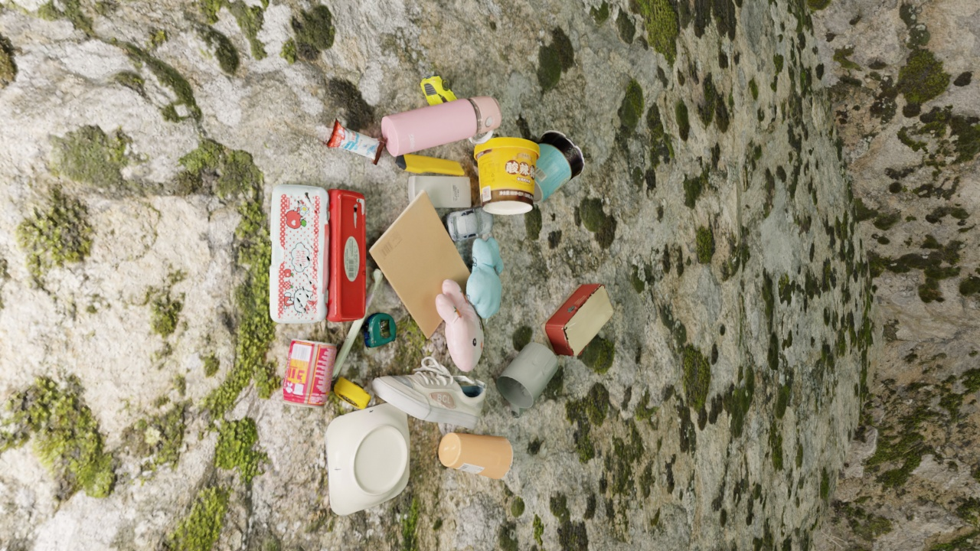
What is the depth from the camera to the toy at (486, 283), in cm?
127.3
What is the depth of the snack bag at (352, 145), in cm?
109.4
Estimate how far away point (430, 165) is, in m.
1.20
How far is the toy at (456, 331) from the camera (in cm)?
122.1
